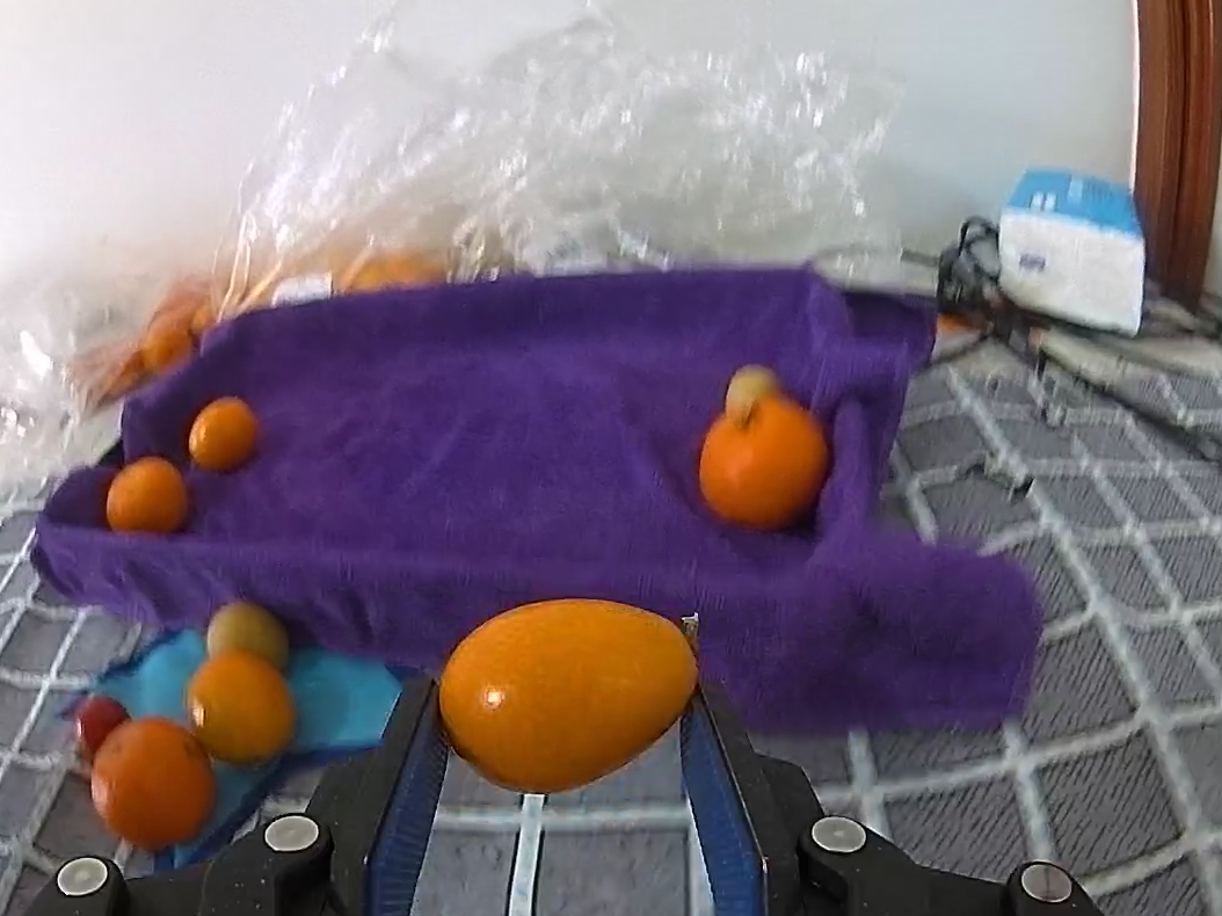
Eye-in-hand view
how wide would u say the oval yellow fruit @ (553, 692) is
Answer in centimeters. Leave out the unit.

4.0

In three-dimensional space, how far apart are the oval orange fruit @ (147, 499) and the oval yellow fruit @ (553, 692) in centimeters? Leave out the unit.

25.1

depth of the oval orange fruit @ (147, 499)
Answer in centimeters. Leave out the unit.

27.4

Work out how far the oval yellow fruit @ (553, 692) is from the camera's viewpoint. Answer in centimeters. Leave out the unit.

10.2

